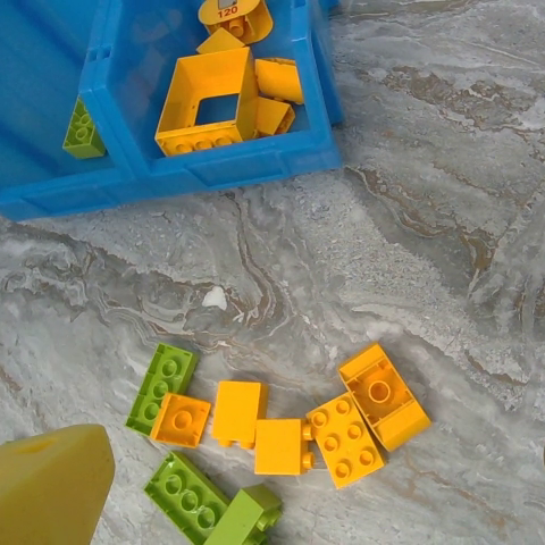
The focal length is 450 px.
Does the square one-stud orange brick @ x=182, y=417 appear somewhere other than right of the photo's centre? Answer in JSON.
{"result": "yes"}
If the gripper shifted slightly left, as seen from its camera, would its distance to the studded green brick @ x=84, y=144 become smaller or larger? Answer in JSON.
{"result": "smaller"}
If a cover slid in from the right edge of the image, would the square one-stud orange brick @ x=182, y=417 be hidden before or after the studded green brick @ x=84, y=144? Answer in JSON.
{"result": "before"}
